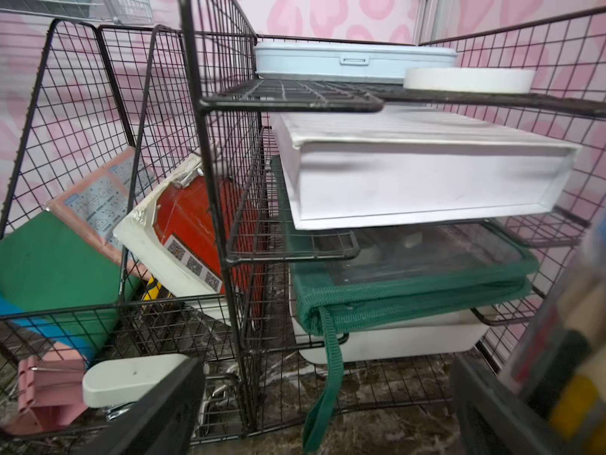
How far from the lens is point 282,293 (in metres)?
0.31

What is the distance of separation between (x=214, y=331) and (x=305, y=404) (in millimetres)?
114

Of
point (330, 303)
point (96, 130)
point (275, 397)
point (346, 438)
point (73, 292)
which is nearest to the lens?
point (330, 303)

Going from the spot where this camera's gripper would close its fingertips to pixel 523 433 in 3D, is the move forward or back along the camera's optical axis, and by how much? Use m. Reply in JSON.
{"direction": "back", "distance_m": 0.041}

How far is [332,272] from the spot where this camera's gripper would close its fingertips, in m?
0.07

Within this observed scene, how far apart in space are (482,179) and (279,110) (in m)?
0.13

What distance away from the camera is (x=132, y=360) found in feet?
0.63

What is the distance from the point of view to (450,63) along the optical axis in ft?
0.76

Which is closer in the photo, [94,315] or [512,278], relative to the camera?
[512,278]

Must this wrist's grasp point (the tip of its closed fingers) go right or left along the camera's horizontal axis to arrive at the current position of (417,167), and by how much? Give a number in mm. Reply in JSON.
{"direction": "right", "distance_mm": 54}

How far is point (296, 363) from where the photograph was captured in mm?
235

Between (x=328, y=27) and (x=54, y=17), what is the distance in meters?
0.32

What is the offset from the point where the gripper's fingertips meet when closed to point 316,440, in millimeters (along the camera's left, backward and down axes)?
(0, -48, 61)

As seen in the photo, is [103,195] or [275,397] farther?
[103,195]

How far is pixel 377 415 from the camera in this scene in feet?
0.65

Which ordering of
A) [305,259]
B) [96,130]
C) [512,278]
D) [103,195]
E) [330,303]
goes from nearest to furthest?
[305,259] < [330,303] < [512,278] < [103,195] < [96,130]

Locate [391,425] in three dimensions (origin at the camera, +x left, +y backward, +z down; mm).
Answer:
(-69, -190, 142)

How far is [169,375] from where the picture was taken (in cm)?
8.7

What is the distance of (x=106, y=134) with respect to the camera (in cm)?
42.6

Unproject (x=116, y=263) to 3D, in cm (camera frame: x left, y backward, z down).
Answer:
(19.3, -28.1, 3.5)

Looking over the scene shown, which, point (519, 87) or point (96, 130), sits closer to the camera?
point (519, 87)

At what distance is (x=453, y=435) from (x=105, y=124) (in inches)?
22.17

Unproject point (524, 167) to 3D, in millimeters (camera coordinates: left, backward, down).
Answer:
(-133, -142, -34)

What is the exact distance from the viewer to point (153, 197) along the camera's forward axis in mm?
210

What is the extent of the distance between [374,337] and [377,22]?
43.7 centimetres

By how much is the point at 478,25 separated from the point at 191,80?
427 millimetres

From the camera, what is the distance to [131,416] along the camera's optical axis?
2.85 inches
